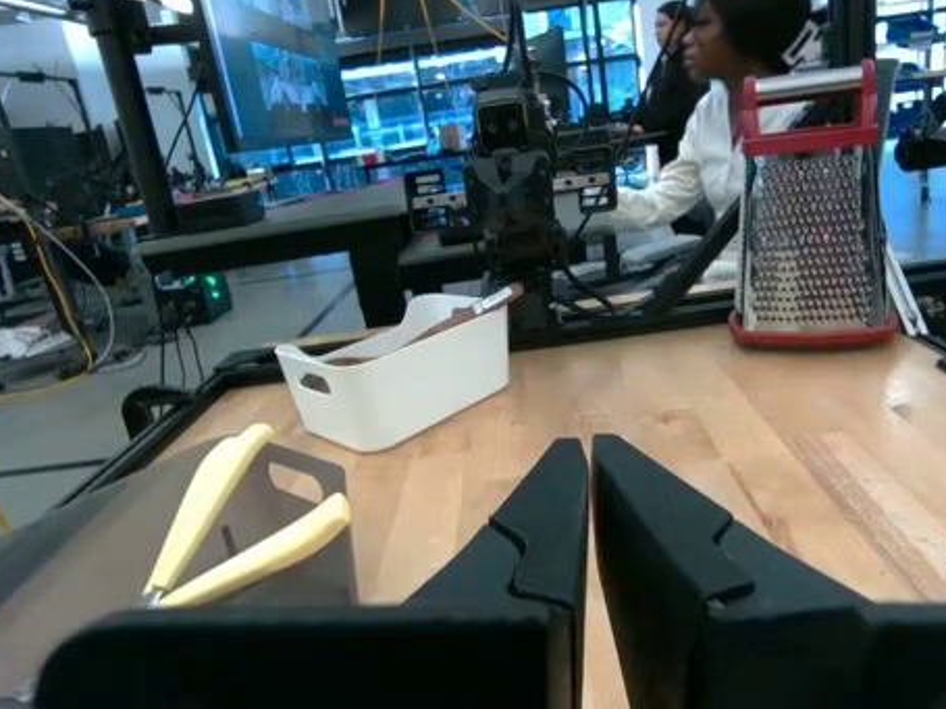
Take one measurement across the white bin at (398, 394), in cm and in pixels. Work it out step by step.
Actual size ≈ 20.2 cm
Opposite edges: (298, 409), (506, 335)
Size in the image = sqrt((506 - 298)^2 + (409 - 335)^2) = 221 px
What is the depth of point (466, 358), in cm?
61.7
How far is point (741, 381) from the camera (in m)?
0.598
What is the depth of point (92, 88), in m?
4.824
